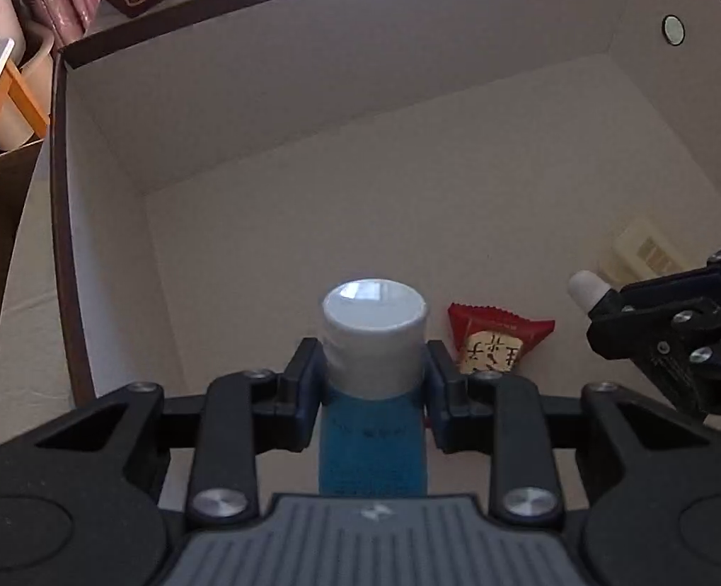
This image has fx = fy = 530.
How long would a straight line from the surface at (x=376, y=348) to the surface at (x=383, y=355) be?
About 0.3 cm apart.

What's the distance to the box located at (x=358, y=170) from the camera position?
Roughly 29.4 cm.

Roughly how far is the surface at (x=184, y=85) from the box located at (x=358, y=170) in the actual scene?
Around 11.0 cm, point to point.

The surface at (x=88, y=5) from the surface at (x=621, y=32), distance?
My estimate is 141.5 cm.

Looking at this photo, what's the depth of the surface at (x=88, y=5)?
It's 116.3 cm away.

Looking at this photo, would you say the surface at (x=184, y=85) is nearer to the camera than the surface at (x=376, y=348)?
No

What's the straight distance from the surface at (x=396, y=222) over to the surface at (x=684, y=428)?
Just about 21.8 cm.

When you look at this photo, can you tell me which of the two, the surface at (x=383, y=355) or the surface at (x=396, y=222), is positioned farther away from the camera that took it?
The surface at (x=396, y=222), it's more distant.

